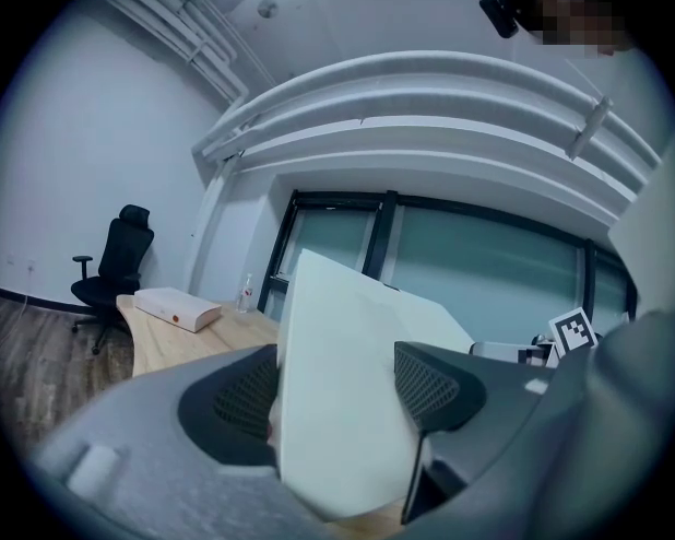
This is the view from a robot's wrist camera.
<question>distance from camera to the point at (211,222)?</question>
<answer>151 cm</answer>
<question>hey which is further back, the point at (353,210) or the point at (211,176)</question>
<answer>the point at (211,176)</answer>
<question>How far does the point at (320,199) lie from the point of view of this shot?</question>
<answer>138 cm</answer>
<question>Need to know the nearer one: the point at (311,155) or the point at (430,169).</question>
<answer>the point at (430,169)</answer>
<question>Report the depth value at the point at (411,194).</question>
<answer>107 cm</answer>
